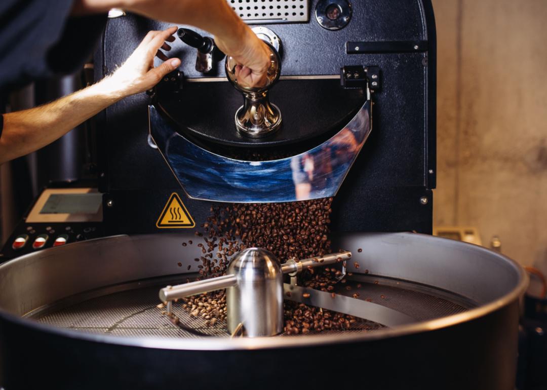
viewer distance to the digital display screen seen at (73, 203) - 2.2 m
more remote of the metal lever seen at (251, 290) and the yellow warning triangle seen at (175, 214) - The yellow warning triangle
